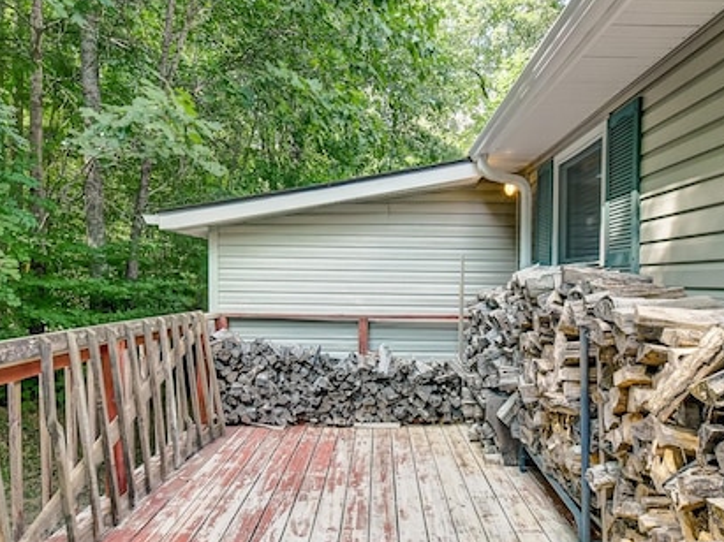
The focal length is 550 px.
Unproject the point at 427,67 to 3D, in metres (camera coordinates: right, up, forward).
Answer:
(1.01, 3.10, 8.55)

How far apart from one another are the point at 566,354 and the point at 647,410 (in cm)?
85

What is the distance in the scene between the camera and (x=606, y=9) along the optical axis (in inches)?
101

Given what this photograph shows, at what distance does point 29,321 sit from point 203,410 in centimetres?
278

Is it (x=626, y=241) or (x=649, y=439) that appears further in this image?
(x=626, y=241)

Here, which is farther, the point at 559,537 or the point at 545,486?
the point at 545,486

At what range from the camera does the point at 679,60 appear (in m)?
3.00

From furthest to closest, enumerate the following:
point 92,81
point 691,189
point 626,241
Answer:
point 92,81
point 626,241
point 691,189

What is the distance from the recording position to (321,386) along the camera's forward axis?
5.63 meters

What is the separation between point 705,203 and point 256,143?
25.3 feet

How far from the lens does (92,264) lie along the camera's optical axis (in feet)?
23.7

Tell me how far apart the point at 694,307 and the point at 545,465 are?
4.86ft

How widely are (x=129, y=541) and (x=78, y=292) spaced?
4.41 m

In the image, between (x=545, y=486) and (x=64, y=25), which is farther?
(x=64, y=25)

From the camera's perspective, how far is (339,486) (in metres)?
3.83

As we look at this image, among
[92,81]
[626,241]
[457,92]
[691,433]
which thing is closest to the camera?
[691,433]

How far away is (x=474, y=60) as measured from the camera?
50.6ft

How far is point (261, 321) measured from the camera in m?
6.59

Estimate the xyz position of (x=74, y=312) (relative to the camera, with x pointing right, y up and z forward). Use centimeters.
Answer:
(-328, -49, 643)

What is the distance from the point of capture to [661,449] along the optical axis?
1932 mm

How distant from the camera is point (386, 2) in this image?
7374 millimetres

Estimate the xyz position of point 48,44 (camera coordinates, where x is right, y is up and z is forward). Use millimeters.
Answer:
(-4239, 3055, 7808)

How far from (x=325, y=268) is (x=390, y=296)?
2.78ft
